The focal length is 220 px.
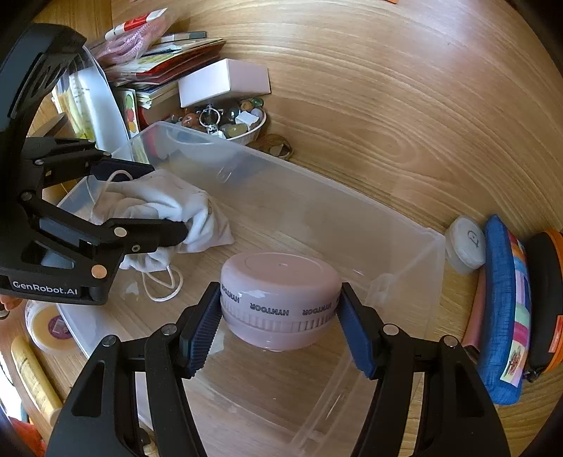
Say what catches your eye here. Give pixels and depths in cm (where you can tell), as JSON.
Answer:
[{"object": "pink round HYNTOOR jar", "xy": [281, 299], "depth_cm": 8.2}, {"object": "white round case", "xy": [463, 243], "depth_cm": 17.2}, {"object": "clear plastic bin", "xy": [405, 259]}, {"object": "pouch", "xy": [164, 208], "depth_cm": 12.1}]

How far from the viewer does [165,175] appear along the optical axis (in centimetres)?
14.0

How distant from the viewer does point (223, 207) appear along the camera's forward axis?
0.672 ft

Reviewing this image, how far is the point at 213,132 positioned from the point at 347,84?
13.9 centimetres

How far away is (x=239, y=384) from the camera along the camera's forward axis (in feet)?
0.398

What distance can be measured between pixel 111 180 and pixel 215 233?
0.306ft

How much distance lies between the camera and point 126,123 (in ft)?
0.596

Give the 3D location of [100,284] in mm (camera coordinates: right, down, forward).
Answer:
(-69, 20, 62)

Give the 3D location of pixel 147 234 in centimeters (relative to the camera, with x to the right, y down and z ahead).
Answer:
(-7.0, 0.1, 10.1)

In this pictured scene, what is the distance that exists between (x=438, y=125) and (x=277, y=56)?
17.9 centimetres

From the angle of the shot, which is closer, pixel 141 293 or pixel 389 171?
pixel 141 293

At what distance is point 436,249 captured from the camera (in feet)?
0.343

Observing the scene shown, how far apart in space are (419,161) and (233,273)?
21.5 centimetres

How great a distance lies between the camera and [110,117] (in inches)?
6.83

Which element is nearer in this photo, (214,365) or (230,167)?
(214,365)

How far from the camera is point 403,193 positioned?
224 millimetres

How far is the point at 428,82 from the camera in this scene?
123 millimetres

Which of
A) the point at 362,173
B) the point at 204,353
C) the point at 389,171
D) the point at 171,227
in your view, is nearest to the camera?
the point at 204,353
